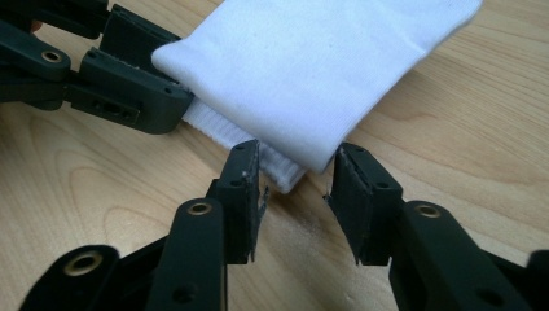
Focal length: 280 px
How far into the scene is the surface at (391, 207), counting from the camera? I need it in cm. -> It's roughly 6.6 cm from the lens.
Checking: how far is the surface at (253, 141) from my camera right now? I need it in cm. -> 8.9 cm or so.
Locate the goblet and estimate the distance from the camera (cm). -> I can't see the goblet here.
Depth to the cloth at (311, 71), please. I need it in cm. -> The cloth at (311, 71) sits about 9.5 cm away.
